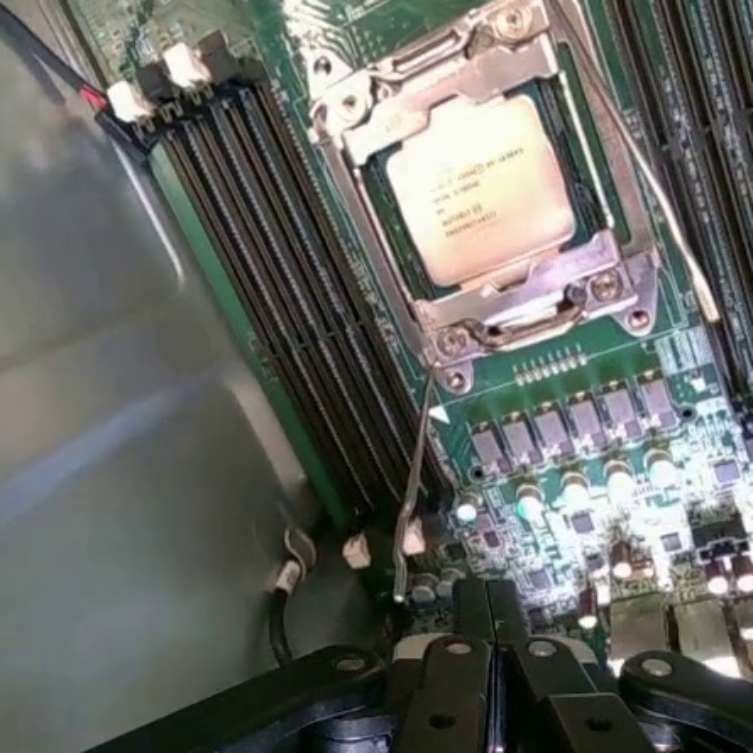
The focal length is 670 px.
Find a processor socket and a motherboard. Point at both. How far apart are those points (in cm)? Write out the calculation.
Processor socket: pixel (474, 164), depth ≈ 17.5 cm
Motherboard: pixel (635, 252), depth ≈ 18.1 cm
Offset across the image ≈ 4.9 cm
Depth offset = 18.1 - 17.5 = 0.6 cm
Straight-line distance = √(offset across the image² + depth offset²) = √(4.9² + 0.6²) = 4.9 cm
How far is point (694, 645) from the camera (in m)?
0.203
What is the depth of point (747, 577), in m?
0.200
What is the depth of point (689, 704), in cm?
9.3
